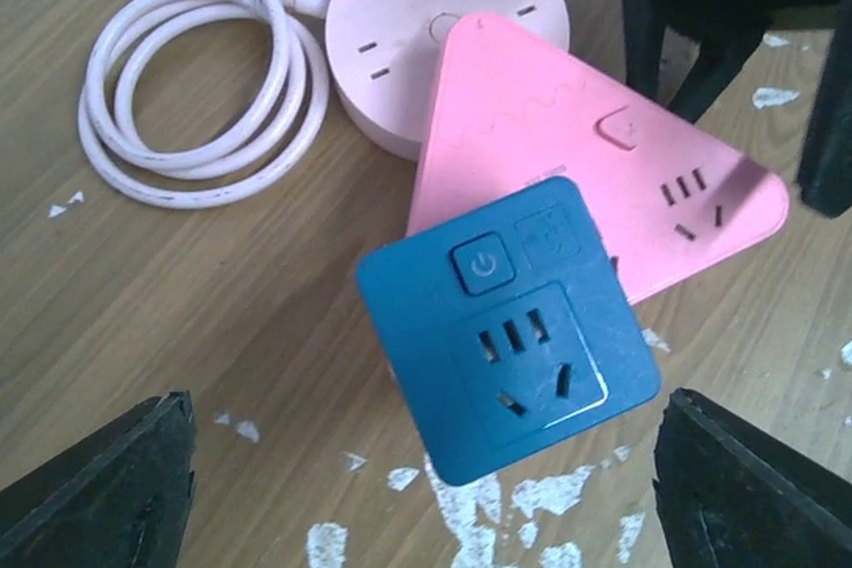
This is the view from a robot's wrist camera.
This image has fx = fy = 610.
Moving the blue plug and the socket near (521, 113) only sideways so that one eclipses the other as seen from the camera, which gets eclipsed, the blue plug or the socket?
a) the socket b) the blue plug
a
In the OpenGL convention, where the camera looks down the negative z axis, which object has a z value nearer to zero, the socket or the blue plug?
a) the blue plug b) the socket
a
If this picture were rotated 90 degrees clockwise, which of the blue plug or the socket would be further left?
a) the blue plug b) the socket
a
